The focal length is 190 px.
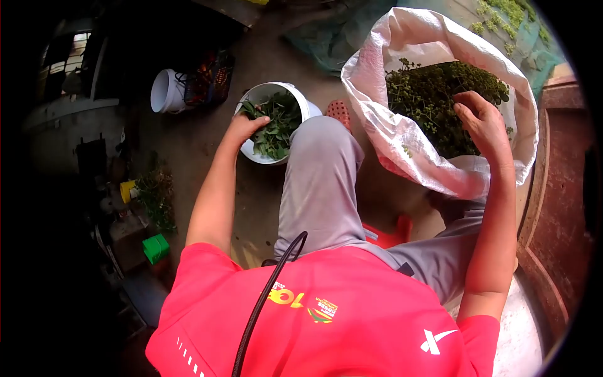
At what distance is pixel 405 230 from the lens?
612mm

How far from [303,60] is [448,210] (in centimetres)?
75.1

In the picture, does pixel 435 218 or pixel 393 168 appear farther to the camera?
pixel 435 218

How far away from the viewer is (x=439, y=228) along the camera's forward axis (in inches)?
21.23

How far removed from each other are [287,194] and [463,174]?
323 millimetres

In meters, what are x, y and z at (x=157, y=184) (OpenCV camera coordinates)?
(-1.064, -0.058, 1.112)

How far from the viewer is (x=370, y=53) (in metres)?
0.234

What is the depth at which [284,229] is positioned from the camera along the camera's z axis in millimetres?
386

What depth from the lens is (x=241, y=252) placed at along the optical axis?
109.5 centimetres

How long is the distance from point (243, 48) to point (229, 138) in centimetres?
67.9

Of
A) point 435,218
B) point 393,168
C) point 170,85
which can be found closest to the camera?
point 393,168

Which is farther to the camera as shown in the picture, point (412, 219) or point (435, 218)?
point (412, 219)

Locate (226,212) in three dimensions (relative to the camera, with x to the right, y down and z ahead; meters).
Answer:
(-0.143, 0.037, 0.336)

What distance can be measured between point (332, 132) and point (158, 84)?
100.4 cm

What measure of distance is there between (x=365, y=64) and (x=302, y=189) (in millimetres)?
241

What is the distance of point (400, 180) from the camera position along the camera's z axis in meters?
0.657

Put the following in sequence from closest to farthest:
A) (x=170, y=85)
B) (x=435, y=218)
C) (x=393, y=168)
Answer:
(x=393, y=168)
(x=435, y=218)
(x=170, y=85)

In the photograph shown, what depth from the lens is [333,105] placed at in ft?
2.152

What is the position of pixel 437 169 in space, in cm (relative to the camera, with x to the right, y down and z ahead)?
(22.5, -3.8, 26.6)

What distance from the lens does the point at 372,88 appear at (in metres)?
0.282

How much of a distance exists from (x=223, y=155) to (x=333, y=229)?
10.41 inches

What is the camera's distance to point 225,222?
0.328 metres

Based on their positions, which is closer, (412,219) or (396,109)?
(396,109)
